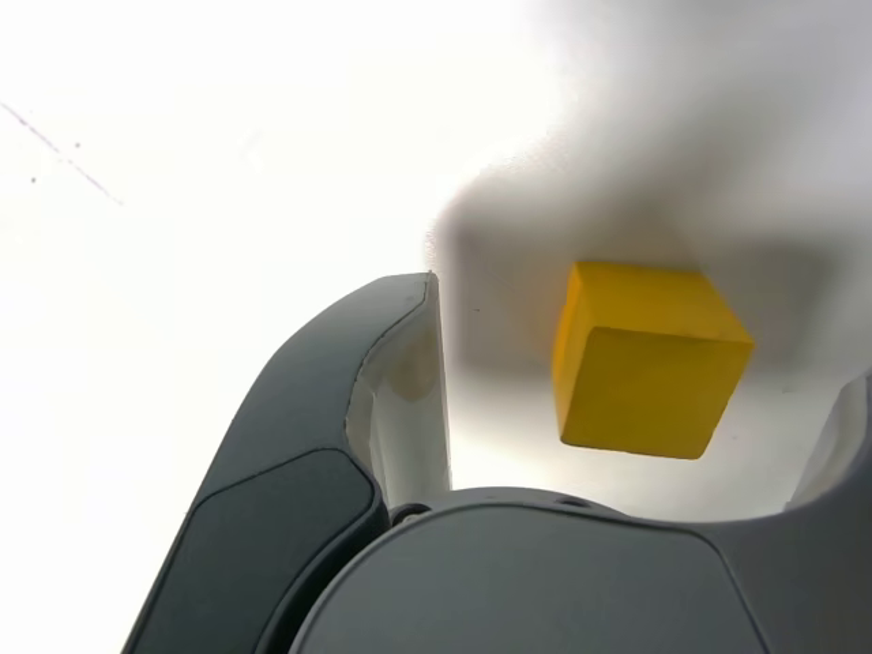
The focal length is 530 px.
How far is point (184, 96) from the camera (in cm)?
15.3
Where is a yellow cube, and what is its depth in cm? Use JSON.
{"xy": [647, 357], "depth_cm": 13.4}
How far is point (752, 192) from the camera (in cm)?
14.8
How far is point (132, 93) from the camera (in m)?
0.154
